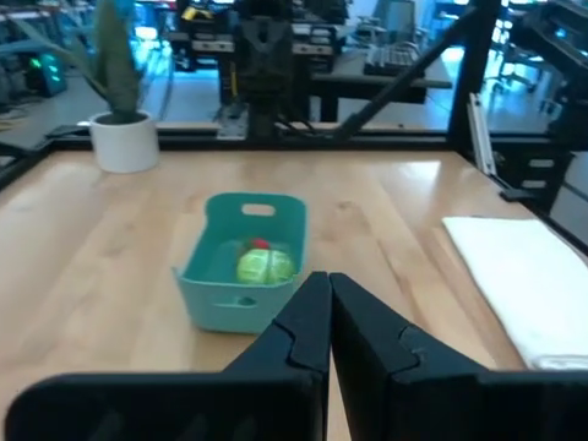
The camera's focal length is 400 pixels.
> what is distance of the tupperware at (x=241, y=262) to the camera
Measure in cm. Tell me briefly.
34.7 centimetres, roughly.
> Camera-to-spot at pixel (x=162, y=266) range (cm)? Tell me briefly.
40.3 centimetres, roughly.
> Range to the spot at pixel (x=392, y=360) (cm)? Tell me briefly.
About 6.1 centimetres.
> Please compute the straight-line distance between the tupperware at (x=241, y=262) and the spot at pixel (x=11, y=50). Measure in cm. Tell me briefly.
Looks like 420.2 centimetres.
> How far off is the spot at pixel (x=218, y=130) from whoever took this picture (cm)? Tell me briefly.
It's about 73.7 centimetres away.
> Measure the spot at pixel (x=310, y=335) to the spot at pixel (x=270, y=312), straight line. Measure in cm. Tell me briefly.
My estimate is 23.9 centimetres.
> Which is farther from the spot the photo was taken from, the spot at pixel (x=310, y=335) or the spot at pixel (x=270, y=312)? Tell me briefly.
The farther one is the spot at pixel (x=270, y=312).
